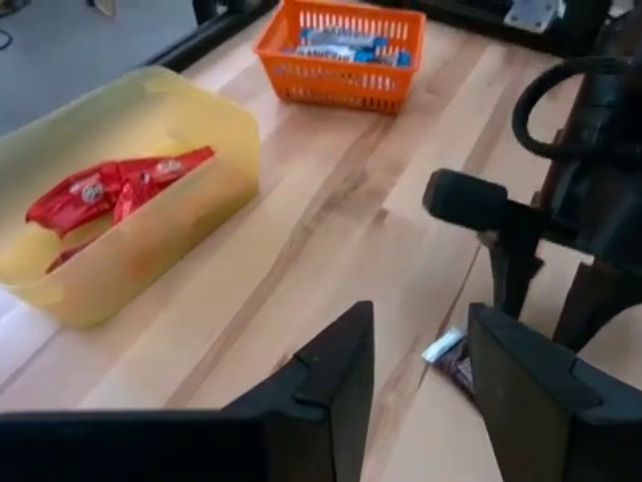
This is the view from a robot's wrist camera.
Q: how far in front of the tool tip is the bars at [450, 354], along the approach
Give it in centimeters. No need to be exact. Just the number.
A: 14
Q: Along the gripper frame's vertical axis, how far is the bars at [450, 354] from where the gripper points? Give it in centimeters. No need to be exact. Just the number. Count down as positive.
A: 11
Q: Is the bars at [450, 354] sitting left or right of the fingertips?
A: right
